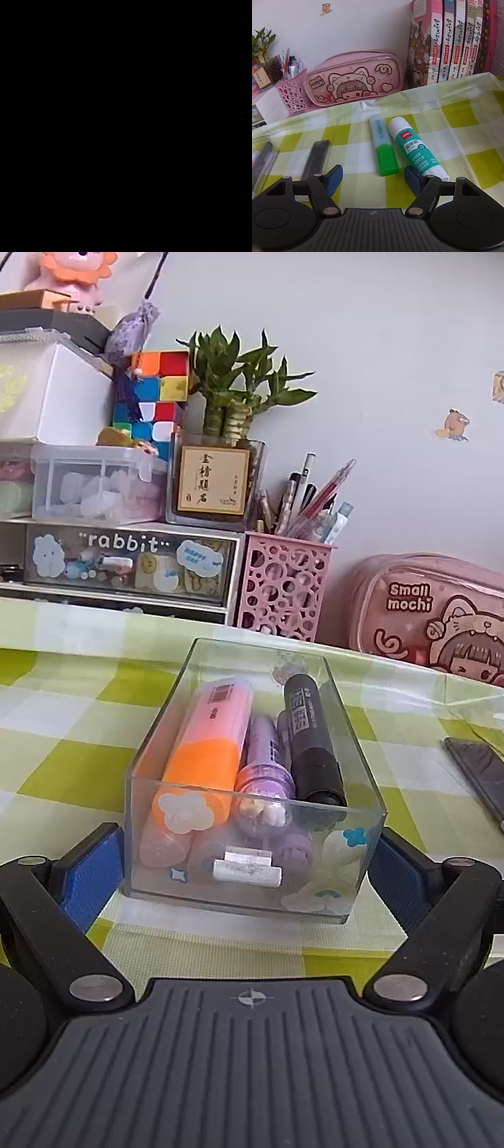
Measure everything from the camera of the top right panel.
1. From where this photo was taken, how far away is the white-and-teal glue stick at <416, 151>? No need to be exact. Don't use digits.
fifteen centimetres
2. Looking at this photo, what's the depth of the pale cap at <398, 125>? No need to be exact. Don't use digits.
nineteen centimetres
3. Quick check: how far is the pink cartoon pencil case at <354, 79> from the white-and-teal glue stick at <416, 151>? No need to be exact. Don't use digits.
twenty-one centimetres
